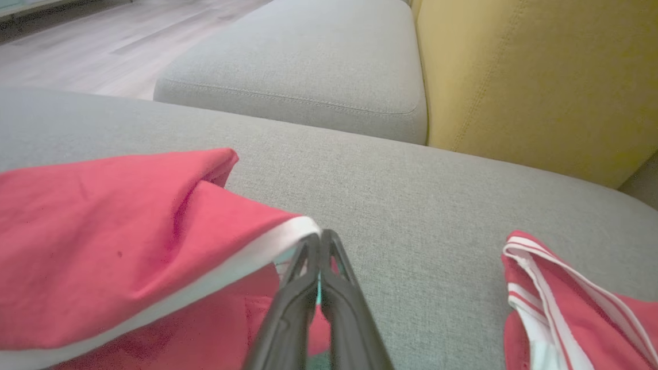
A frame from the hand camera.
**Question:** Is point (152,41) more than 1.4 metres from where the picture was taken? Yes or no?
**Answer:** Yes.

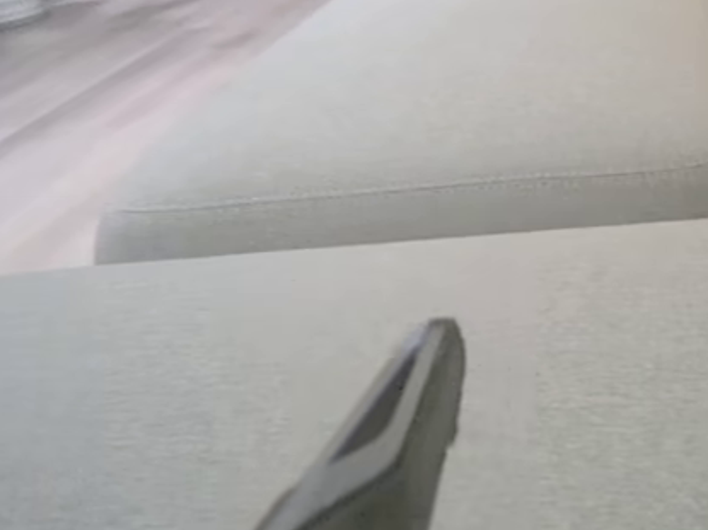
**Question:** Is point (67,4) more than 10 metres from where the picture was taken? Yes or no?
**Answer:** No.

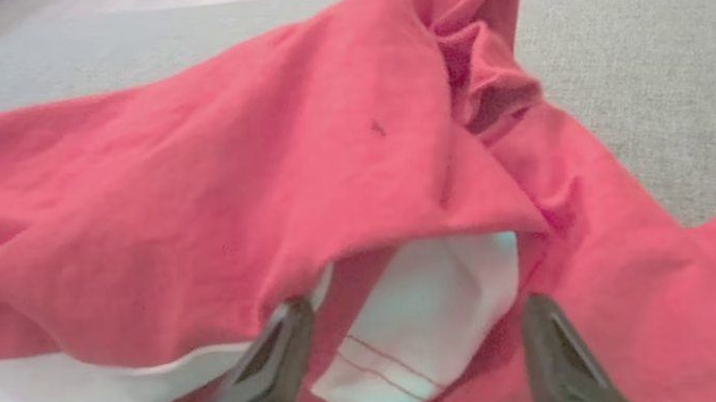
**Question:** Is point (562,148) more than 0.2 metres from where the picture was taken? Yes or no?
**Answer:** No.

